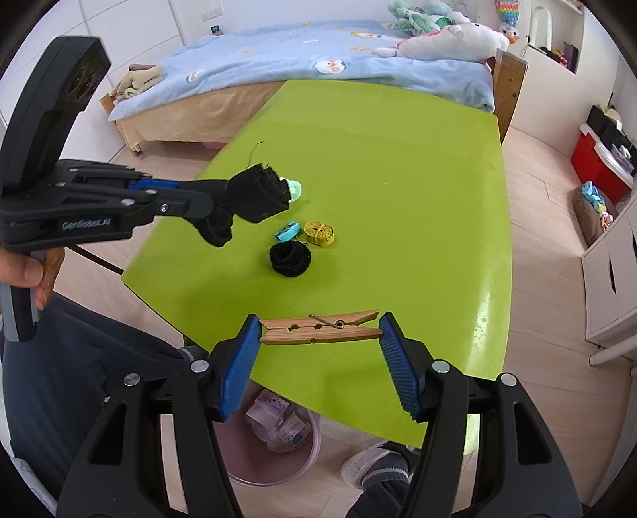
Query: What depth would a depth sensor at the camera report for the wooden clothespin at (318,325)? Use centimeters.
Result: 11.7
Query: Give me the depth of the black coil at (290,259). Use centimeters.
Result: 21.9
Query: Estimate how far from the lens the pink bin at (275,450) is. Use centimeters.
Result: 41.3
